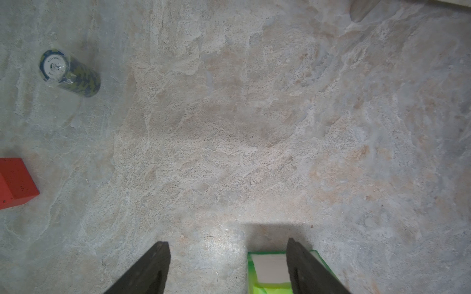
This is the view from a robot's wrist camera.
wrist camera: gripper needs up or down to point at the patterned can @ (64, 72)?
up

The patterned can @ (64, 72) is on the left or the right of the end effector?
left

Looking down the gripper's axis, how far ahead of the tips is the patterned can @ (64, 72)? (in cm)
14.6

